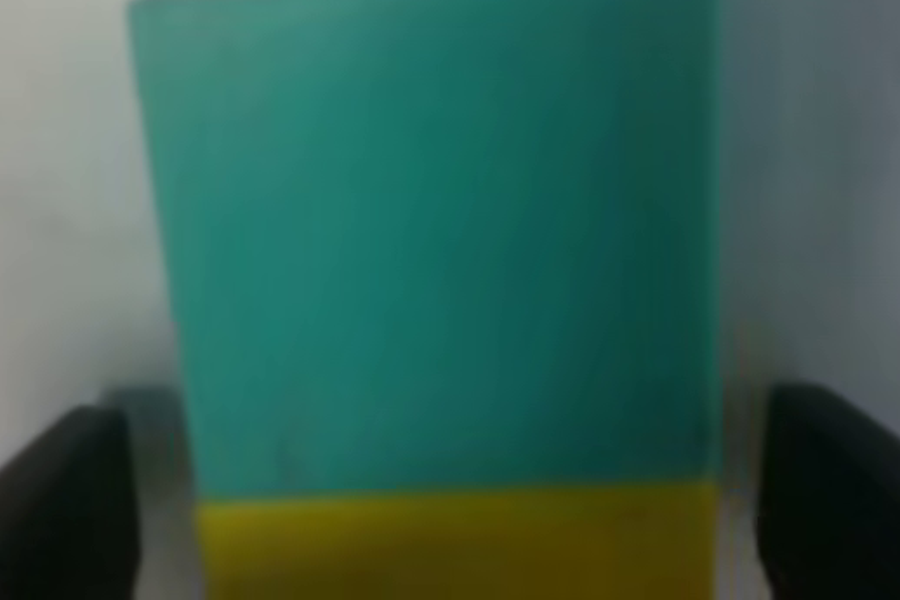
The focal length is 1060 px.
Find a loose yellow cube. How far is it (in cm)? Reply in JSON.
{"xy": [456, 548], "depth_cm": 9.7}
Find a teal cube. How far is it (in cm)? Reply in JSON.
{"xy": [442, 226], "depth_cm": 8.8}
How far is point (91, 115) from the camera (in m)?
0.108
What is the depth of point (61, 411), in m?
0.118
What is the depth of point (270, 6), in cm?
8.3
